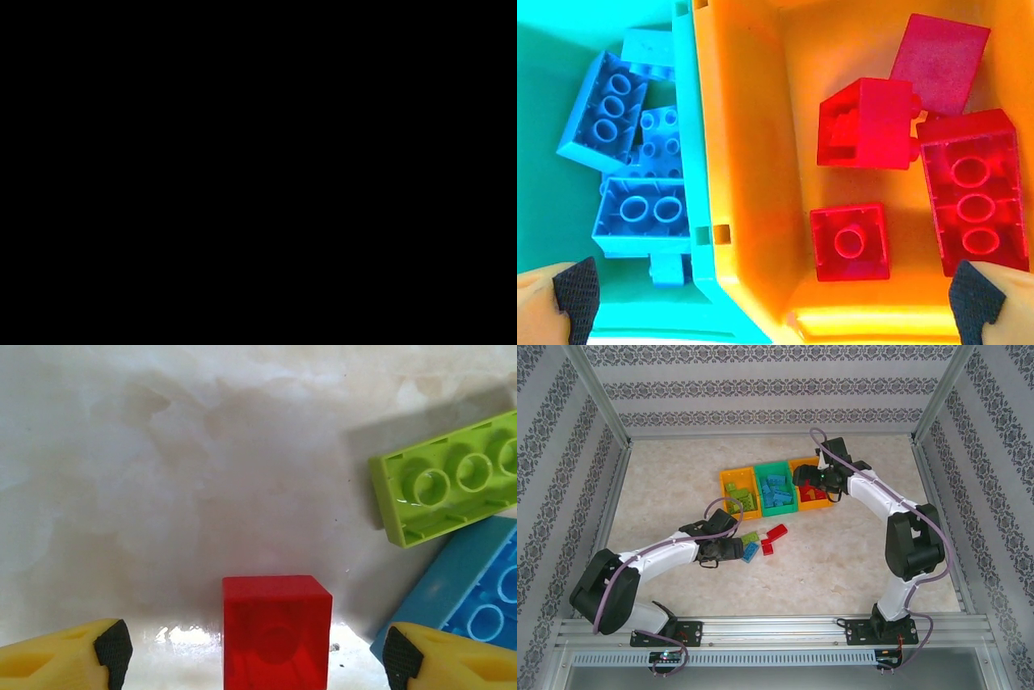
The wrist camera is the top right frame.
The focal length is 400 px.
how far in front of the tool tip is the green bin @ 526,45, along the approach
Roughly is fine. Looks like 14 centimeters.
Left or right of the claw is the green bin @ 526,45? Should be left.
